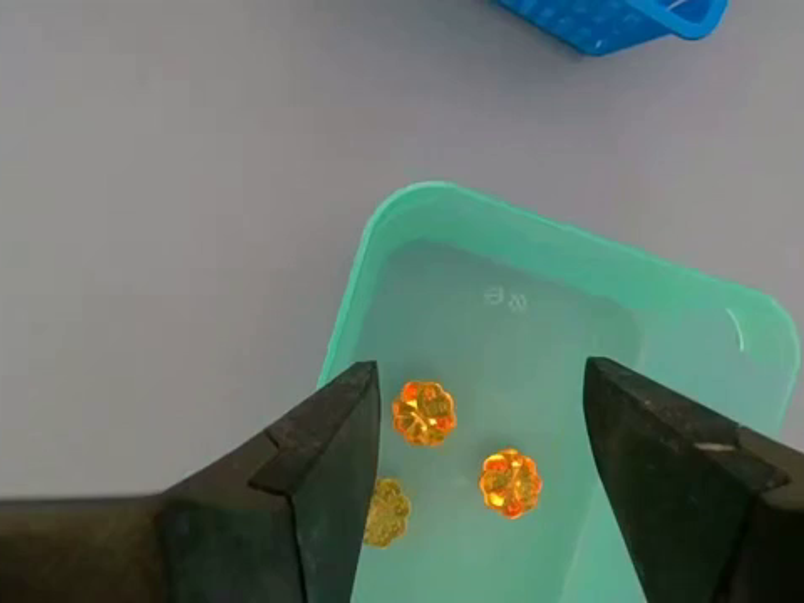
> Cutting the print down the middle and keeping only the left piece, would you still have most of the blue basket located at (603, 25)?
[a] yes
[b] no
[b] no
> Suppose the picture is shown in a mirror. Does the blue basket located at (603, 25) then appear on the left?
[a] no
[b] yes
[b] yes
